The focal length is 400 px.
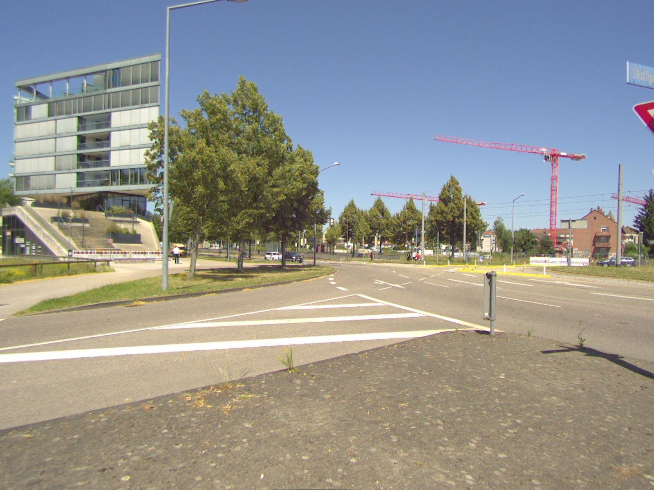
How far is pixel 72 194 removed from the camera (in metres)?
68.4

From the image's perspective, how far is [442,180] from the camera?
74.6 m

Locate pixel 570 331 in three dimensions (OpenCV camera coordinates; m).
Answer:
(4.42, 1.52, 7.44)

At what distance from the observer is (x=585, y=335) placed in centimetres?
720

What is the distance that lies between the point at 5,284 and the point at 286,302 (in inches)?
430

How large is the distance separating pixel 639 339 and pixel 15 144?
87860 mm

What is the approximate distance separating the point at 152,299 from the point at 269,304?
380cm

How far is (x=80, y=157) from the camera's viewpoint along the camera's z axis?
6528 cm

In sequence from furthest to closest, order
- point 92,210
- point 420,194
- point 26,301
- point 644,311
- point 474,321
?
1. point 92,210
2. point 420,194
3. point 26,301
4. point 644,311
5. point 474,321

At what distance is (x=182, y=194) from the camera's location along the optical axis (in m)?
19.2

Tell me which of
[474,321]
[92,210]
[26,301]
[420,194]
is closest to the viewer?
[474,321]

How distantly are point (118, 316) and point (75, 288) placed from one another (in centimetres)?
660

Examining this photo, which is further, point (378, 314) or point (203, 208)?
point (203, 208)

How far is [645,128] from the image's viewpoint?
4.44 m

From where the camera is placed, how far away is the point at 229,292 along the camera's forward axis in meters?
13.3

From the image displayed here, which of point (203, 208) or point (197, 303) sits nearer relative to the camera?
point (197, 303)

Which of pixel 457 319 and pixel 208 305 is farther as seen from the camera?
pixel 208 305

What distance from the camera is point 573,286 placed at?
15.4 m

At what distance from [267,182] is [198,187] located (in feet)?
40.5

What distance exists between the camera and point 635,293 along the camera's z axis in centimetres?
1322

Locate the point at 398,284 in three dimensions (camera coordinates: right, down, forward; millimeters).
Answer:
(2850, 1522, 16169)

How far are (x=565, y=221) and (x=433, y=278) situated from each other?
2290 centimetres

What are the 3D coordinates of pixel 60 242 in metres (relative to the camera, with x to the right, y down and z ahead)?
(-28.67, -0.27, 42.52)
